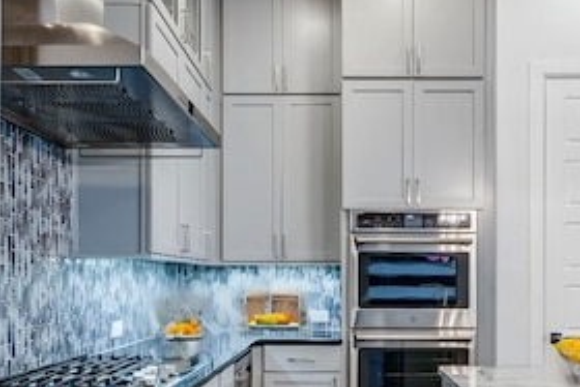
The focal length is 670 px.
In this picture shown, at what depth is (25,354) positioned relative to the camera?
2391mm

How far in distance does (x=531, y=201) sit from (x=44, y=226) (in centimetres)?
246

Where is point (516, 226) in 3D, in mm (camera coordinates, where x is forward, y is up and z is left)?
(3593, -184, -1249)

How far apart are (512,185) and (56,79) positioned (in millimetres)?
2500

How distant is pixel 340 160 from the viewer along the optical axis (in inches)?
159

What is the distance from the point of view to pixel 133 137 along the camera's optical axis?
2720 mm

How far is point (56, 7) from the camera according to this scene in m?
2.12

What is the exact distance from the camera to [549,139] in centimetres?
364

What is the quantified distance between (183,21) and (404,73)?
4.20 feet

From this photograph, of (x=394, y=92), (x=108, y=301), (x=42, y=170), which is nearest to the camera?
(x=42, y=170)

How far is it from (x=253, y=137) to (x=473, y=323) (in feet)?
5.66

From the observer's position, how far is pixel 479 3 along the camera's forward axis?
153 inches

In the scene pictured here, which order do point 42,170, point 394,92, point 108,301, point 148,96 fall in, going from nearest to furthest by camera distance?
point 148,96 < point 42,170 < point 108,301 < point 394,92

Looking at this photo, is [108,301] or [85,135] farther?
[108,301]

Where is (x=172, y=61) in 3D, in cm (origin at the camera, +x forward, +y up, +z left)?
(305, 55, 49)

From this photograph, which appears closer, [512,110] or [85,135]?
[85,135]

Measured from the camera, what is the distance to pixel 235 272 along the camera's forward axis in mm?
4541

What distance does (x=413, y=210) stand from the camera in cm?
376

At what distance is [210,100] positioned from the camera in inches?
156

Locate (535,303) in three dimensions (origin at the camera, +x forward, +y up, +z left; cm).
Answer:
(354, -60, -135)

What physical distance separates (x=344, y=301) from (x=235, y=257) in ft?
2.55

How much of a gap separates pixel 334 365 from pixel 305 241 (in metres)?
0.79

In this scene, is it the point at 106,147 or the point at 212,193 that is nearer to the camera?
the point at 106,147
